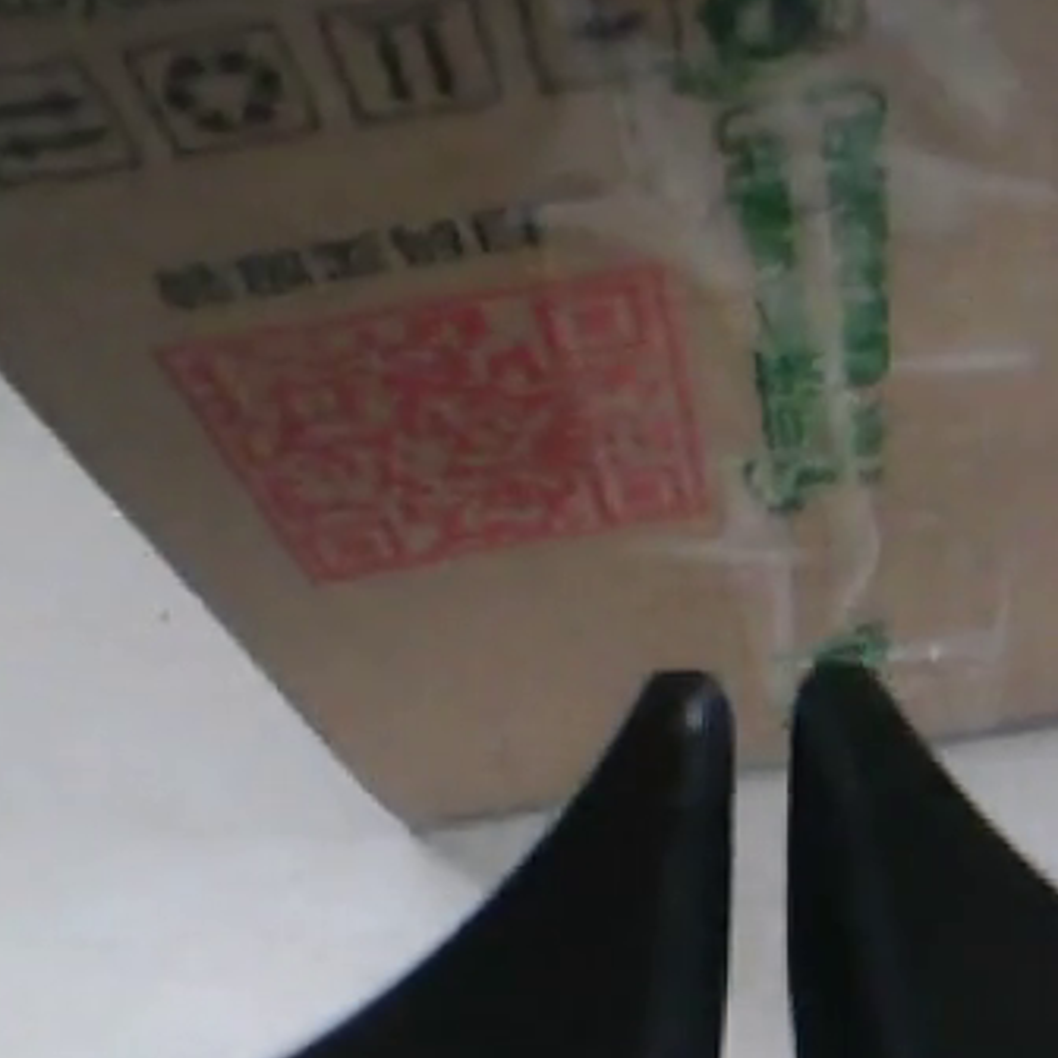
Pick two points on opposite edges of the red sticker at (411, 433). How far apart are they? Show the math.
Physical span ≈ 4.3 cm
Edge pixels: (229, 467), (690, 383)
Span in pixels = √((690 − 229)² + (467 − 383)²) = 469 px
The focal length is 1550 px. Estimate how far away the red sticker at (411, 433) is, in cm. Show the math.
Depth = focal length × physical span ÷ span in pixels = 1550 × 4.3 ÷ 469 = 14.2 cm
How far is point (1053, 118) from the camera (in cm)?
12.1
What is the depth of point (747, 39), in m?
0.109
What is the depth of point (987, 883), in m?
0.084
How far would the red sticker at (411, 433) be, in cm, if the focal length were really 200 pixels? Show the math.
Depth = focal length × physical span ÷ span in pixels = 200 × 4.3 ÷ 469 = 1.8 cm
